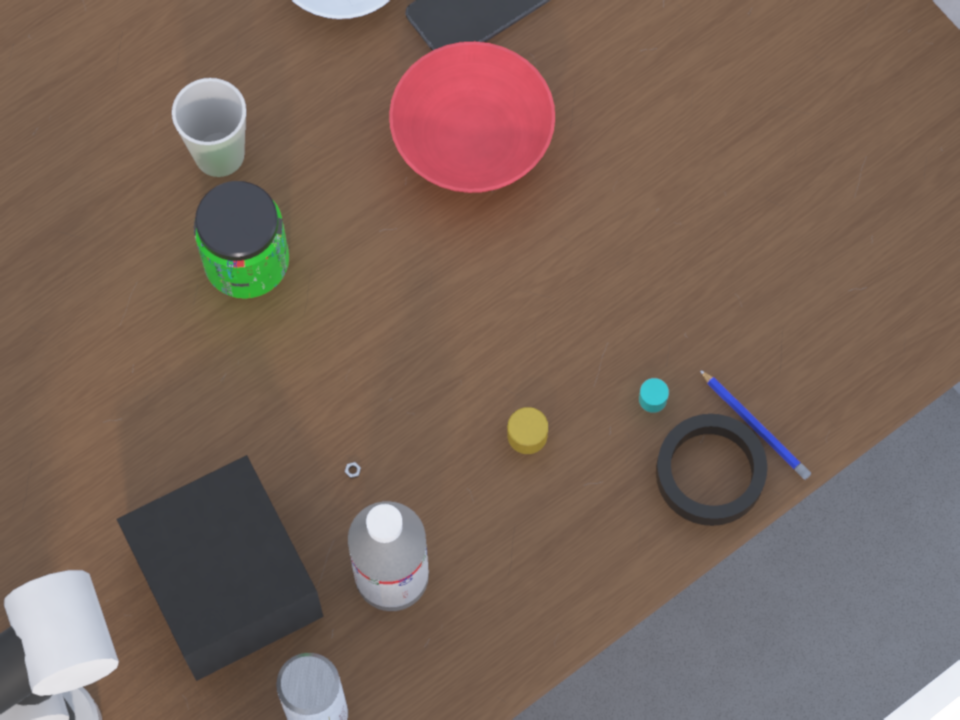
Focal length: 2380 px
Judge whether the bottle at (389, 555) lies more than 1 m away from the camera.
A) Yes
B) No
A)
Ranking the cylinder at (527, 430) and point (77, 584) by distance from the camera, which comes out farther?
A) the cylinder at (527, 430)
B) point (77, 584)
A)
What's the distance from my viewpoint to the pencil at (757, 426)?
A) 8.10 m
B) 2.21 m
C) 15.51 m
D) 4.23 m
B)
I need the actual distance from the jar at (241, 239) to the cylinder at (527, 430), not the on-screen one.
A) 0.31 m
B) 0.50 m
A)
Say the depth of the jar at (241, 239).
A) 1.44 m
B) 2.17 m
B)
